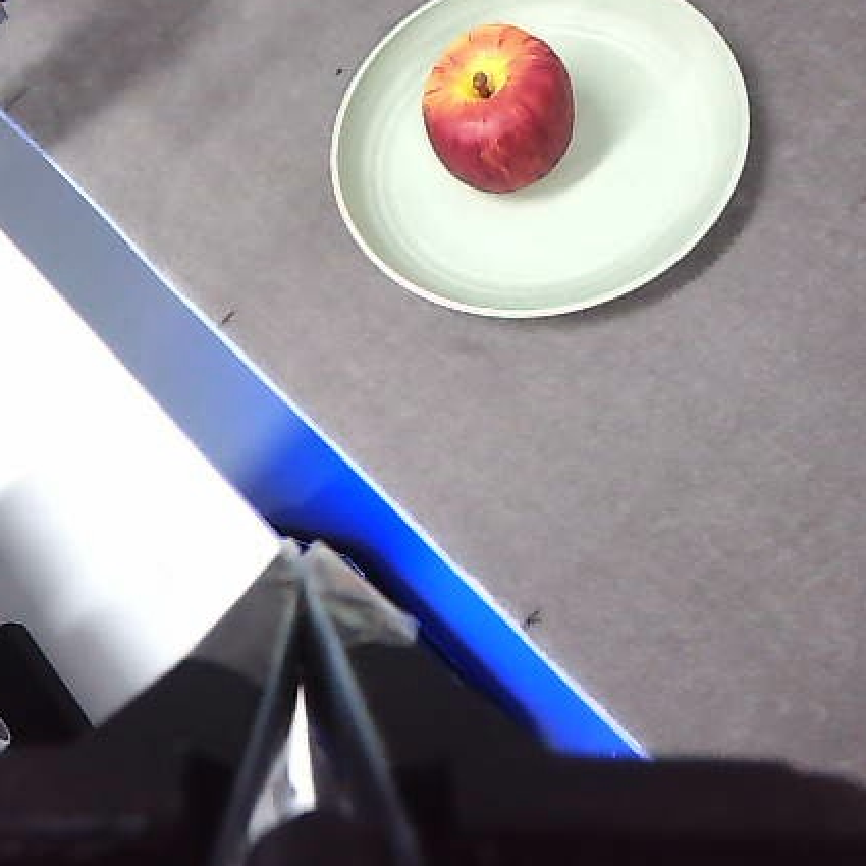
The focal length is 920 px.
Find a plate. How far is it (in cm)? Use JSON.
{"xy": [634, 176], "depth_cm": 45.6}
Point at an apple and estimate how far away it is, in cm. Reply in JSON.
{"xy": [500, 106], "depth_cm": 40.9}
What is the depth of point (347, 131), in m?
0.501
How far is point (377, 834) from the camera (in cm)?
8.0
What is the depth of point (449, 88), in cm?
41.9
